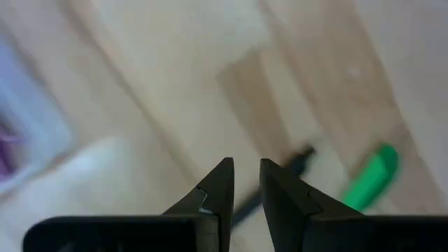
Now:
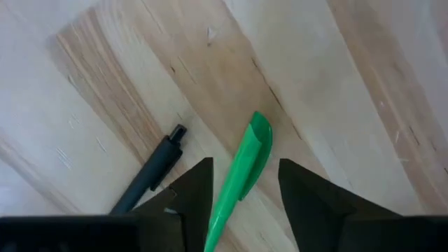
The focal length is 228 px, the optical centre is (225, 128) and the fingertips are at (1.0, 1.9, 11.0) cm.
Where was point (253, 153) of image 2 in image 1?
[376, 180]
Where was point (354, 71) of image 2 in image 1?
out of view
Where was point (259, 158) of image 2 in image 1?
[381, 186]
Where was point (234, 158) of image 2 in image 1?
[354, 180]
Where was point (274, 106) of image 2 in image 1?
[404, 140]
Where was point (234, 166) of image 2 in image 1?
[353, 187]
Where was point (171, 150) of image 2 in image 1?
[299, 166]
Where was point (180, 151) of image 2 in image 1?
[303, 166]
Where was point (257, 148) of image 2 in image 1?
[383, 178]
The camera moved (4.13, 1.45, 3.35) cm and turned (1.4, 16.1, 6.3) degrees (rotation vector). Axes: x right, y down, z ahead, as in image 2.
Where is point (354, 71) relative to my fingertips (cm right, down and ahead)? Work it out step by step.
In image 1: out of view, so can't triangulate
Estimated depth: about 13.8 cm
Right of the camera = (x - centre x) * depth / focal length = (354 - 225) * 13.8 / 228 = 7.8 cm
Down from the camera = (y - centre y) * depth / focal length = (71 - 128) * 13.8 / 228 = -3.5 cm
Offset = (right, down, depth) - fingertips = (7.8, -3.5, 13.8) - (1.0, 1.9, 11.0) = (6.8, -5.4, 2.8) cm
If I closed now, would that point be between the fingertips? no
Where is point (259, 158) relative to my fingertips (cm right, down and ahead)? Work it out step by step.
In image 1: (381, 186)
Lens distortion: small
With the camera's turn undone = (381, 186) rotated by (-1.4, -16.1, -6.3) degrees = (306, 172)
Shift in x = 306 - 259 = 47 px
Pixels from centre = 306 - 225 = 81 px
Depth = (focal length * move right - pixels from centre * move ahead) / shift = (228 * 4.13 - 81 * 3.35) / 47 = (941.64 - 271.35) / 47 = 670.29 / 47 = 14.3 cm
Right of the camera = (x - centre x) * depth / focal length = (259 - 225) * 14.3 / 228 = 2.1 cm
Down from the camera = (y - centre y) * depth / focal length = (158 - 128) * 14.3 / 228 = 1.9 cm
Offset = (right, down, depth) - fingertips = (2.1, 1.9, 14.3) - (1.0, 1.9, 11.0) = (1.1, 0.0, 3.3) cm
If I closed now, would that point be between the fingertips? no
